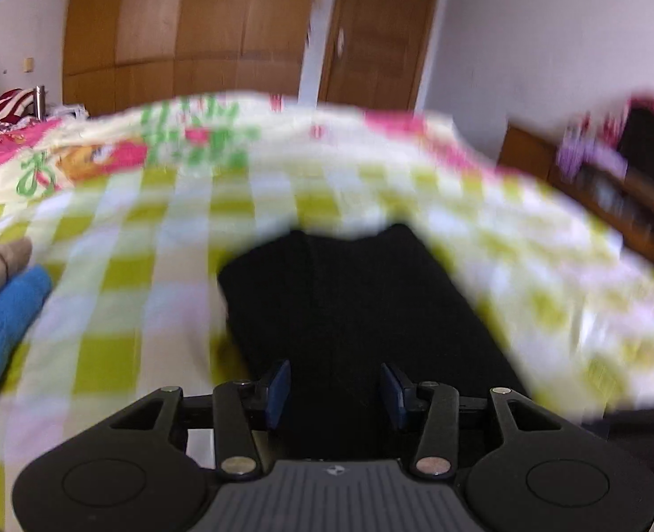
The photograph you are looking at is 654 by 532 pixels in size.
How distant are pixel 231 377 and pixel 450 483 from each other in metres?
0.18

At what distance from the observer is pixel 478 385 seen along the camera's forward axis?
0.18 meters

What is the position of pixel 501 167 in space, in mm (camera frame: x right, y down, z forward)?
(831, -490, 1393)

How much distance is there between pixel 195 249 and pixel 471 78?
255.9 cm

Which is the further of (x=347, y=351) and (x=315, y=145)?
(x=315, y=145)

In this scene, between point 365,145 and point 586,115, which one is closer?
point 365,145

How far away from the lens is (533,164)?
3.920 ft

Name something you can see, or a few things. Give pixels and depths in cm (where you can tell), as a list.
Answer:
- yellow-and-white checked cover [123,293]: 25.5 cm
- brown striped knit [3,266]
- folded blue knit [8,310]
- black garment [354,310]

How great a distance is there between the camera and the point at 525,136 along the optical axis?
121.6 cm

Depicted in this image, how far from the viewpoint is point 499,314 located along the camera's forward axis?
301 mm

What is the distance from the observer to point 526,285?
348 mm

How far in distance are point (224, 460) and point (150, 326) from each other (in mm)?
210

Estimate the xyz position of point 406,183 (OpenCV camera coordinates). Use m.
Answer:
(0.130, -0.138, 0.530)

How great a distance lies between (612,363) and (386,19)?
2.93 meters

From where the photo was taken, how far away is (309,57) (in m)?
2.27

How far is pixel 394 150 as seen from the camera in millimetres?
608

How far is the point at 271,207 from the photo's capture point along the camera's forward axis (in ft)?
1.34

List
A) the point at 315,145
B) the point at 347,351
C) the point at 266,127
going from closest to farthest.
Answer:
the point at 347,351, the point at 315,145, the point at 266,127
